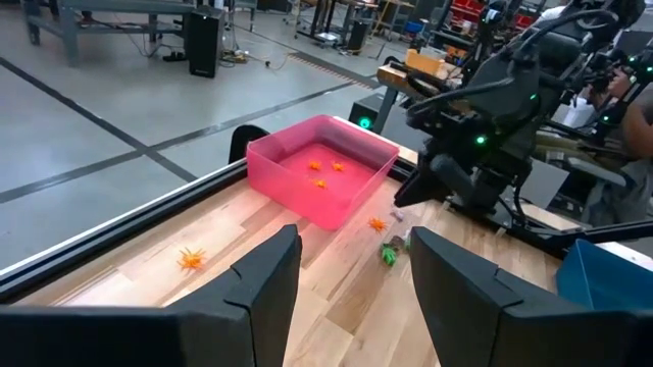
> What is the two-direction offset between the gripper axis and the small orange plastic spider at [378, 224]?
Right: 68 millimetres and down: 186 millimetres.
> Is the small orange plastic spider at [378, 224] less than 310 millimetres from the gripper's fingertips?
No.
